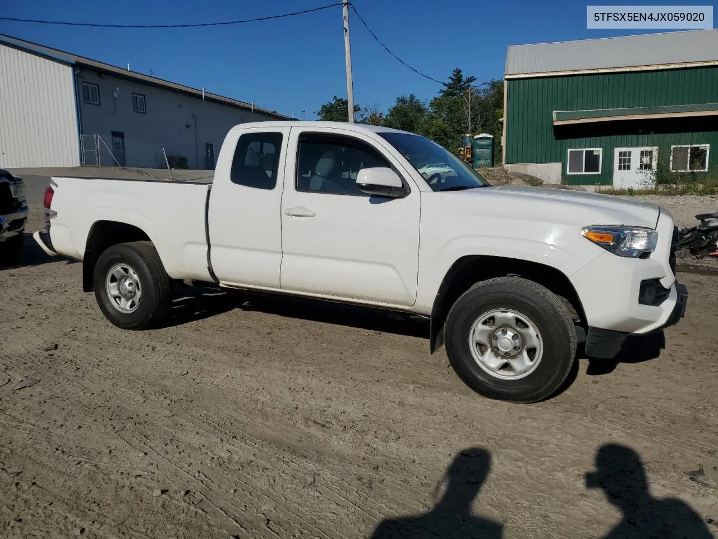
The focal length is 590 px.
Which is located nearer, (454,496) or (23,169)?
(454,496)

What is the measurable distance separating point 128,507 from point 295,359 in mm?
2264

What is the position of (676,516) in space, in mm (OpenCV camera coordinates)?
(1504, 1172, 2801)

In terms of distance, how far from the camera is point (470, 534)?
2697 millimetres

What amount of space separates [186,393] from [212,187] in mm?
1862

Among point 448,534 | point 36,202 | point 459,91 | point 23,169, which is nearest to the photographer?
point 448,534

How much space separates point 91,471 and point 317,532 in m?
1.37

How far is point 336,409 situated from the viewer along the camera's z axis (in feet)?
13.3

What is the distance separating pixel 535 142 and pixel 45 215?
2323cm

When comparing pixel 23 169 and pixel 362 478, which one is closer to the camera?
pixel 362 478

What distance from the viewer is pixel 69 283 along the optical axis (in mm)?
8148

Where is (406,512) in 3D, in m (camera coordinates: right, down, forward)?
(0.23, 1.19, 2.88)

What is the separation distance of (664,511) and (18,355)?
4.98m

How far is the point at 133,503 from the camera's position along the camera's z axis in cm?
294

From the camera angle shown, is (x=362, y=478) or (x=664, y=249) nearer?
(x=362, y=478)

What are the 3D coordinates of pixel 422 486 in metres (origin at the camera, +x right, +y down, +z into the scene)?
(0.33, 1.14, 3.11)

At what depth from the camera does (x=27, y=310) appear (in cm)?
666

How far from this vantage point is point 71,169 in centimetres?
3148

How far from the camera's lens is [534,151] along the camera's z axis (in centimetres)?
2611

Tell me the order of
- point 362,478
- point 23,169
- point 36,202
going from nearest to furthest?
point 362,478 < point 36,202 < point 23,169

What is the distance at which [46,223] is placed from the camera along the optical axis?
246 inches

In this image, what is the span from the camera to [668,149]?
24.0m

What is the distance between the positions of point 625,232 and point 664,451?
1342 millimetres
